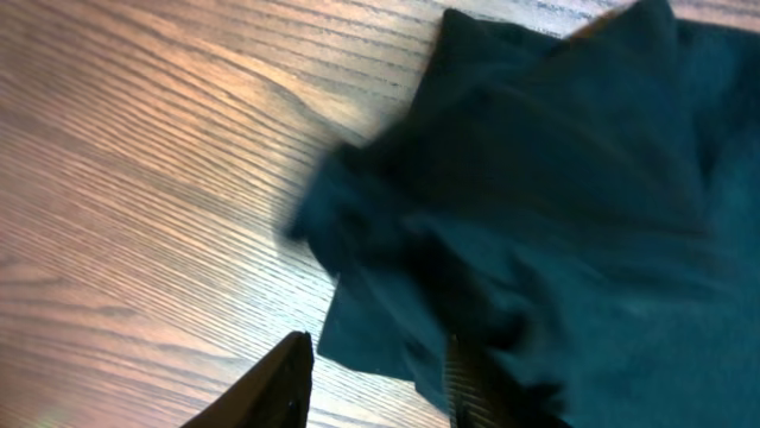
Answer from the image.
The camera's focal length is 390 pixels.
Sideways distance, fingertips to the cloth at column 534, row 226 in millimetres?
Answer:
Right: 70mm.
distance camera the cloth at column 534, row 226
In millimetres, please.
Answer:
172mm.
